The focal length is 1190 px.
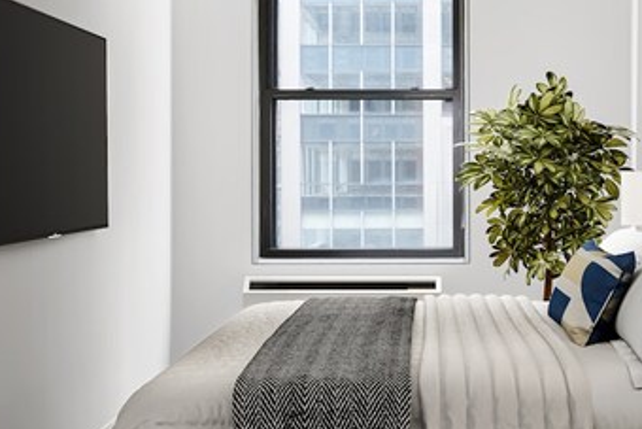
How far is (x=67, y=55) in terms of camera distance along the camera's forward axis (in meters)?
4.64

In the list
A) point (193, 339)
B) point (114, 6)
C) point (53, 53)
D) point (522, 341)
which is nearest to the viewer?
point (522, 341)

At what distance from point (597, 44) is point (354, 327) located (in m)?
3.15

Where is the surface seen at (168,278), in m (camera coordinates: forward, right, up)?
(6.74, -0.84, -0.36)

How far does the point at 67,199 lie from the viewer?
15.2 ft

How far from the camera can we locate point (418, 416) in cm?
324

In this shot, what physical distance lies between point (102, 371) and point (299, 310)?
1232 millimetres

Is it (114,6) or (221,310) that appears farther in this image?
(221,310)

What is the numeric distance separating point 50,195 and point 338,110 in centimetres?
278

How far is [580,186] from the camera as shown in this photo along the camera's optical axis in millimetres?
5652

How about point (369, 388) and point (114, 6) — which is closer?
point (369, 388)

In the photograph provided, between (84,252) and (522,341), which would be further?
(84,252)

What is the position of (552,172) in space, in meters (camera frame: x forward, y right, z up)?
(5.61, 1.11, 0.20)

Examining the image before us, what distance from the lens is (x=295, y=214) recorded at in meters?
6.95

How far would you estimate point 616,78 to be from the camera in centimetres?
652

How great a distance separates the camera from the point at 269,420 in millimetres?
3180

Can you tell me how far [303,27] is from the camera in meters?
6.90

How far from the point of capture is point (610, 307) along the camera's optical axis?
3834mm

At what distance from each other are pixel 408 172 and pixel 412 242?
1.34 ft

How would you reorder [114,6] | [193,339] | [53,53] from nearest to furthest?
[53,53] → [114,6] → [193,339]

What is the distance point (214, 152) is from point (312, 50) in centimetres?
83

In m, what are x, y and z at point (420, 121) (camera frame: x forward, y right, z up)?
(6.88, 0.58, 0.54)

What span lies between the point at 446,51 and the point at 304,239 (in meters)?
1.36
